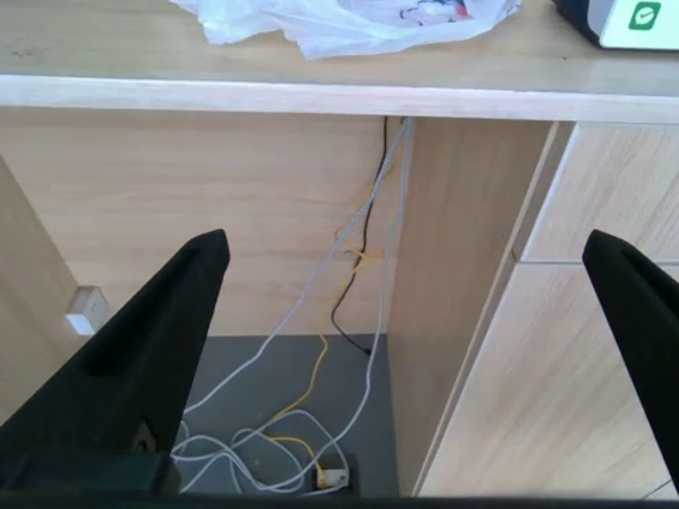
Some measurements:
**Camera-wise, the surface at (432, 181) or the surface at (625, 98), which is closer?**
surface at (625, 98)

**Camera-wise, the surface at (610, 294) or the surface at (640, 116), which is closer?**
surface at (610, 294)

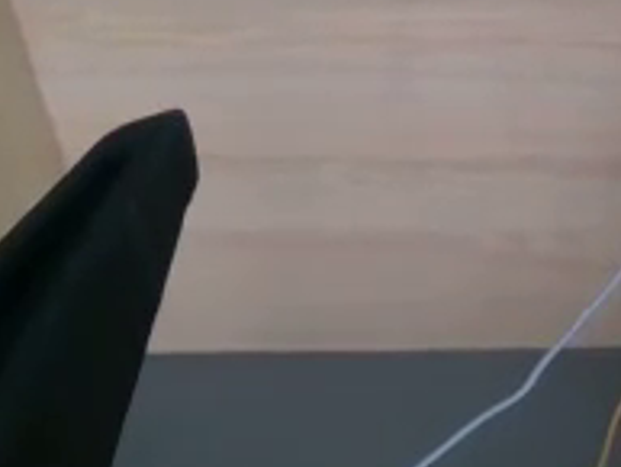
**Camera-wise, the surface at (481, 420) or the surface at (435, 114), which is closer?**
surface at (435, 114)

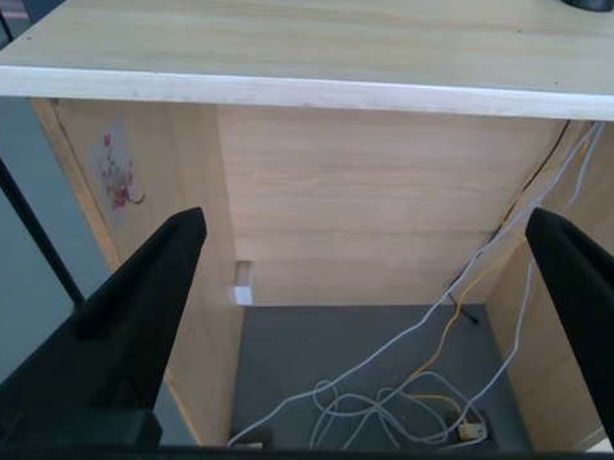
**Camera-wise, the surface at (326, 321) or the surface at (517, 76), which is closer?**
surface at (517, 76)

